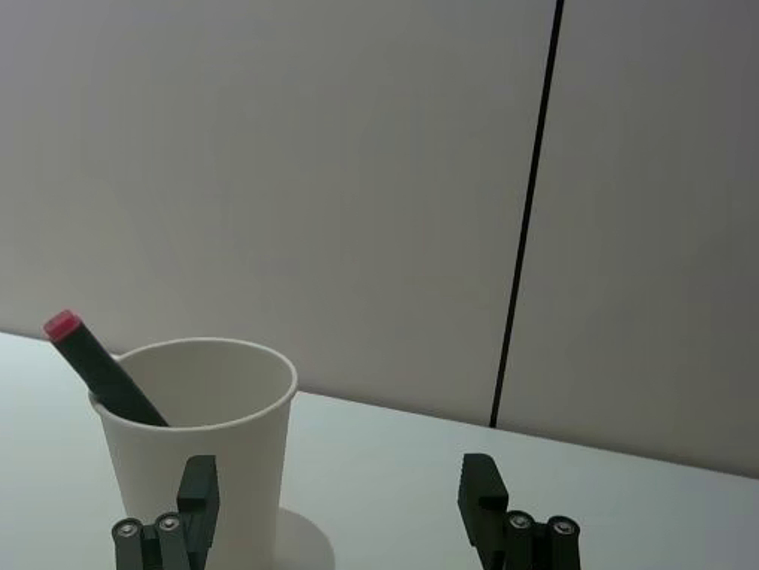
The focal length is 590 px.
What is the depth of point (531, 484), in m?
0.374
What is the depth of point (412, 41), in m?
0.363
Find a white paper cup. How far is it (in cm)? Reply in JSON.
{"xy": [221, 393], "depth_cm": 29.8}
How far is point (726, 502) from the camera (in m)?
0.360
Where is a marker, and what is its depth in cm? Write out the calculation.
Position in the image: (112, 385)
Edges: (90, 388), (119, 364)
Size in pixels = sqrt((119 - 90)**2 + (388 - 364)**2) = 38 px
Actual size ~ 1.4 cm
Depth = focal length * actual size / size in pixels = 590 * 1.4 / 38 = 21.7 cm
